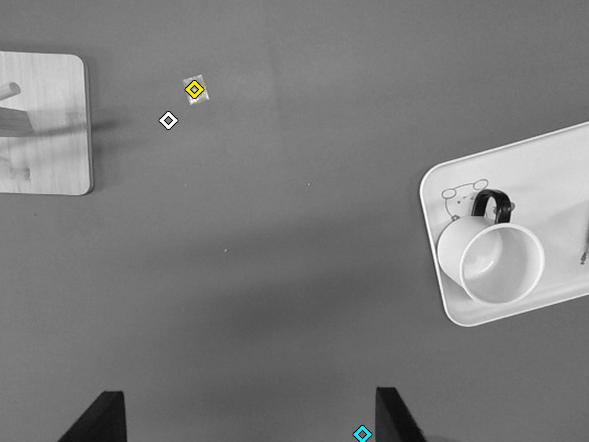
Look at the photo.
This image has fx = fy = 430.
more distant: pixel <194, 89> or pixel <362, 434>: Pixel <362, 434>
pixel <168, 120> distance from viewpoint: 50.0 cm
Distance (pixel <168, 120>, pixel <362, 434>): 48.9 cm
